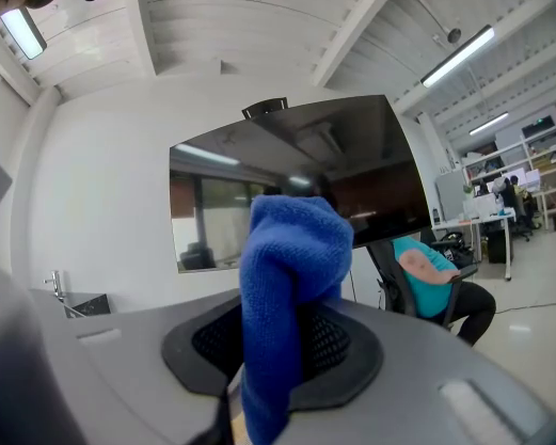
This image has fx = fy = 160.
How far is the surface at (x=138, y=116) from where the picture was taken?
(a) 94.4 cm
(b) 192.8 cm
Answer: a
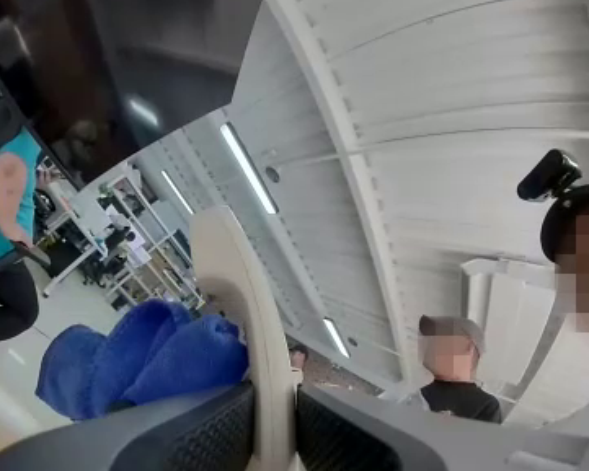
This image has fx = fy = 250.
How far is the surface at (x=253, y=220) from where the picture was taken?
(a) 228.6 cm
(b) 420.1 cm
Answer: b
